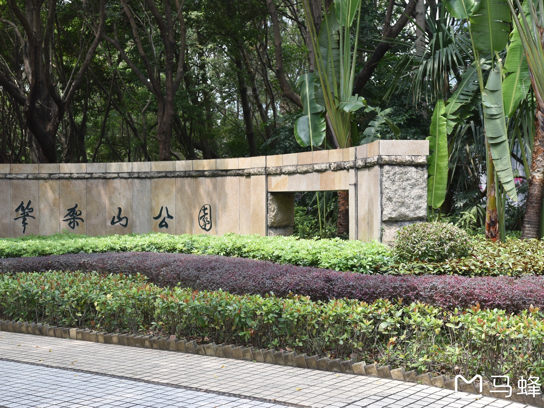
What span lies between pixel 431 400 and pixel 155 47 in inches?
740

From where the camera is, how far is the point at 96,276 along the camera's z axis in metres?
7.97

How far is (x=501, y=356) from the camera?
4.63 m

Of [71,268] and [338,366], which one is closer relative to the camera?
[338,366]

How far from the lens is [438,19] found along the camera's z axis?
14.0 m

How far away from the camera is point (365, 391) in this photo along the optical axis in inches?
176

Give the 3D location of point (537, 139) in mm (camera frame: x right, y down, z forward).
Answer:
(4575, -1106, 9863)

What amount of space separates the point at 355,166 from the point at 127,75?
661 inches

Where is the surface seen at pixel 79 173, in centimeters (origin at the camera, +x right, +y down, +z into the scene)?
(-499, -79, 1467)

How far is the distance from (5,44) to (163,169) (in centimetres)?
1246

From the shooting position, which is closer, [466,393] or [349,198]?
[466,393]

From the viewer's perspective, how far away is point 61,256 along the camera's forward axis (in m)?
10.0

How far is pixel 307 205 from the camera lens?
16858 millimetres

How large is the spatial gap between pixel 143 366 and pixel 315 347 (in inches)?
63.9

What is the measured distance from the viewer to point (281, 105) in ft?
101

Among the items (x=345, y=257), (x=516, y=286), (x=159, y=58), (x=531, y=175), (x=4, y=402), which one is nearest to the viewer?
(x=4, y=402)

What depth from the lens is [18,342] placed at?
21.0ft

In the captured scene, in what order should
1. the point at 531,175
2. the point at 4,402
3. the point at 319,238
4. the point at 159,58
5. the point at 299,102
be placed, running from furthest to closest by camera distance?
the point at 159,58
the point at 299,102
the point at 319,238
the point at 531,175
the point at 4,402

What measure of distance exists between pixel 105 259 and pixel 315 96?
6.07m

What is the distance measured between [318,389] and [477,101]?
929 cm

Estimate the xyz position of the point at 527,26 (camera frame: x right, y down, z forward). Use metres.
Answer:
(4.18, -2.90, 9.37)

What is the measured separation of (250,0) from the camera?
20148 millimetres

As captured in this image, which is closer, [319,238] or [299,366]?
[299,366]
